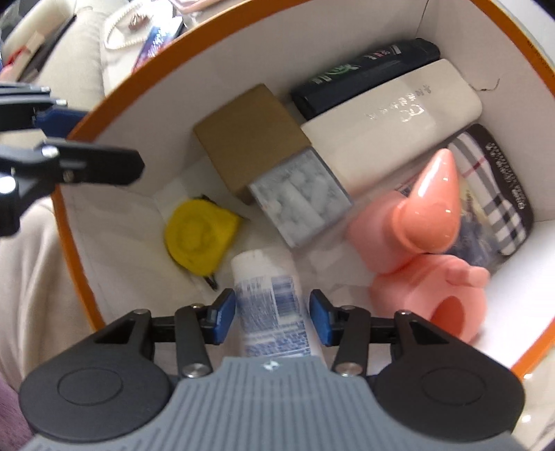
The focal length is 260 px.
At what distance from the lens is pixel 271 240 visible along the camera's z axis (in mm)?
186

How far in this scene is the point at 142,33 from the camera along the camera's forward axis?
0.772 feet

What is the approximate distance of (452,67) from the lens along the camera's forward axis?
0.456ft

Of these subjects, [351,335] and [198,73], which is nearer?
[351,335]

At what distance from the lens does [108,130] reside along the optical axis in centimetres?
11.1

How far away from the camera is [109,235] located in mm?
134

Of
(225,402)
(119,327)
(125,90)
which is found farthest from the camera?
(125,90)

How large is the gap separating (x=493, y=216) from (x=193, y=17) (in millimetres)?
367

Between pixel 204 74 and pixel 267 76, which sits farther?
pixel 267 76

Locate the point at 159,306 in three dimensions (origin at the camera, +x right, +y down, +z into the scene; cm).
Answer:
(-7.2, 4.6, 14.8)

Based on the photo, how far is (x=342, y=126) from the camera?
5.97 inches

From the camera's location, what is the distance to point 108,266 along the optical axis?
0.122 metres

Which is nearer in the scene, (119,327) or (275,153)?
(119,327)

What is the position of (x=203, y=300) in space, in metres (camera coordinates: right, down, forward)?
(-0.055, 0.053, 0.194)

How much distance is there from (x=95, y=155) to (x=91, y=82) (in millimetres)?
308

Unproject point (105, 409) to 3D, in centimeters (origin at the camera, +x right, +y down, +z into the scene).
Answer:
(-3.5, 3.6, 3.6)

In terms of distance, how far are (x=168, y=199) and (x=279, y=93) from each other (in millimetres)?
121

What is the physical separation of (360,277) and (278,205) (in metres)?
0.081

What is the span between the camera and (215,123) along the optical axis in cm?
15.0

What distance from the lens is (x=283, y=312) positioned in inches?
4.85

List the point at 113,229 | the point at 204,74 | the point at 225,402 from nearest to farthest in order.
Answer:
the point at 225,402
the point at 204,74
the point at 113,229

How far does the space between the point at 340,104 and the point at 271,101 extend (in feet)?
0.149

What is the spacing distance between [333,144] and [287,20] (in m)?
0.081
